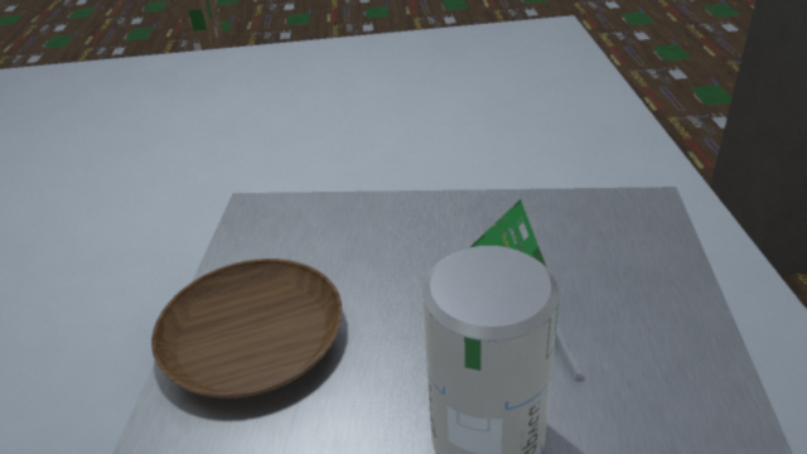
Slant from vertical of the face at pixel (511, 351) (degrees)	0 degrees
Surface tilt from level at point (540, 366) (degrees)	90 degrees
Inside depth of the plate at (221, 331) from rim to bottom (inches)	0.5 inches
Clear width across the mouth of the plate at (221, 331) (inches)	4.9 inches
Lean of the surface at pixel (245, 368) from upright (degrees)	90 degrees
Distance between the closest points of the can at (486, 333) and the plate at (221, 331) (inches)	3.2 inches
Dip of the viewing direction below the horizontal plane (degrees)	37 degrees
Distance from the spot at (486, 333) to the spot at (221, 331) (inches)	9.6 inches
